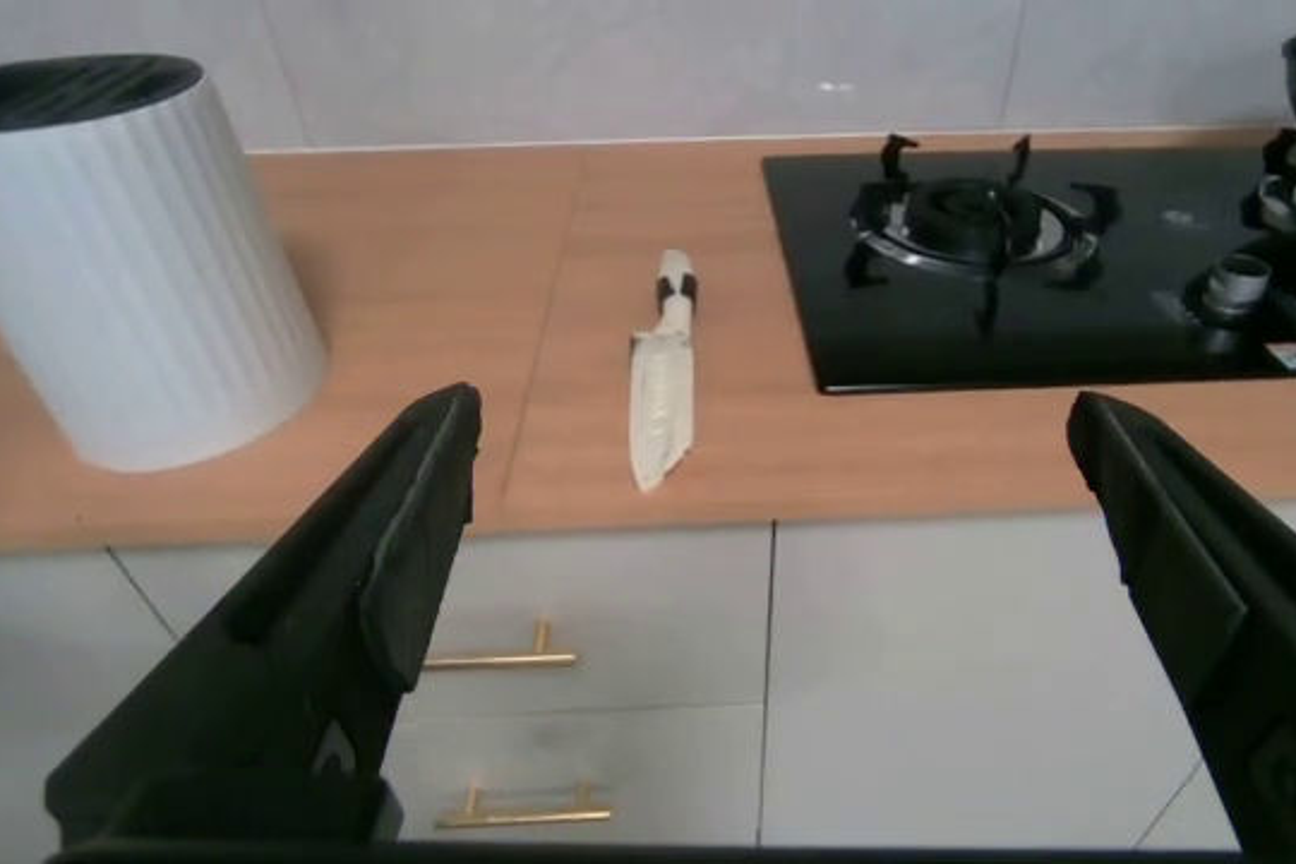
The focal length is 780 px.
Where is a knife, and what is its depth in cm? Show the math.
Pixel: (656, 402)
Endpoints: (629, 370), (694, 371)
Size in the image = √((694 − 629)² + (371 − 370)²) = 65 px
Physical size ≈ 4.3 cm
Depth = focal length × physical size ÷ size in the image = 780 × 4.3 ÷ 65 = 51.6 cm
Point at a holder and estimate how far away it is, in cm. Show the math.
Pixel: (133, 253)
Endpoints: (36, 60), (202, 459)
Size in the image = √((202 − 36)² + (459 − 60)²) = 432 px
Physical size ≈ 22.9 cm
Depth = focal length × physical size ÷ size in the image = 780 × 22.9 ÷ 432 = 41.3 cm
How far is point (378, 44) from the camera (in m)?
0.803
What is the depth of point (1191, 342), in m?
0.560
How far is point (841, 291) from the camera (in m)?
0.599
